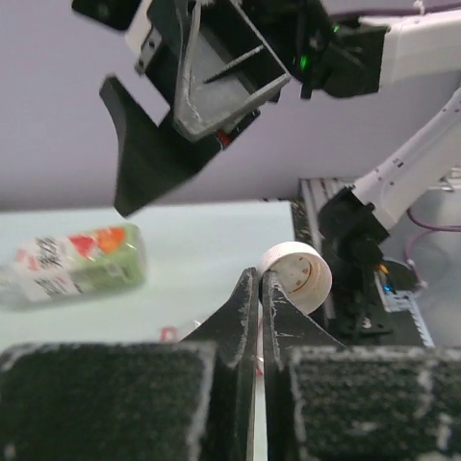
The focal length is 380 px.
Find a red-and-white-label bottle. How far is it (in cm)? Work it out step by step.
Position in the image: (75, 261)
Endpoints: (64, 237), (75, 295)
Size in the image = √((75 − 64)² + (295 − 237)²) = 59 px
Physical size ≈ 9.0 cm
Distance = focal length × physical size / size in the image = 380 × 9.0 / 59 = 58.0 cm
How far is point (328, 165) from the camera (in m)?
0.808
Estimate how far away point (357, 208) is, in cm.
47.3
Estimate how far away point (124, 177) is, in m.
0.259
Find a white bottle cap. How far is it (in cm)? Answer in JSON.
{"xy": [297, 273], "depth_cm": 15.3}
